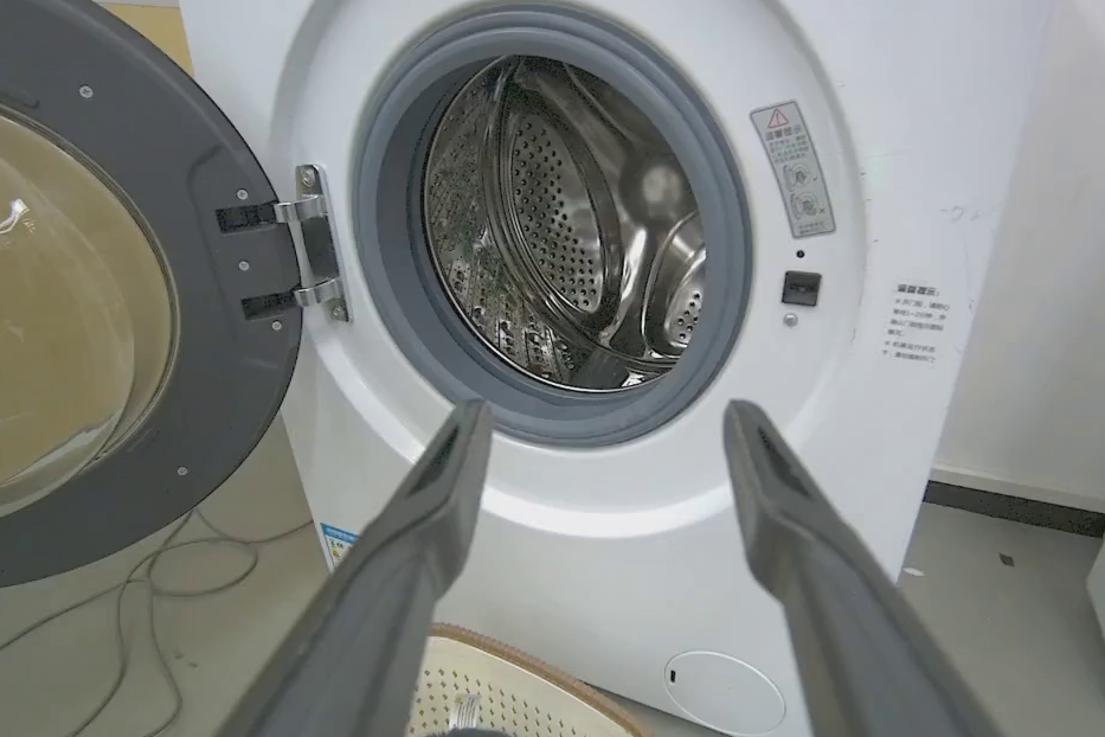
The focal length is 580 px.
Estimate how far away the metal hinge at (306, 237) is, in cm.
50.2
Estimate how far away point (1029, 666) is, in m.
0.665
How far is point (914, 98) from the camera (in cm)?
29.7
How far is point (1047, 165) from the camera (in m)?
0.687
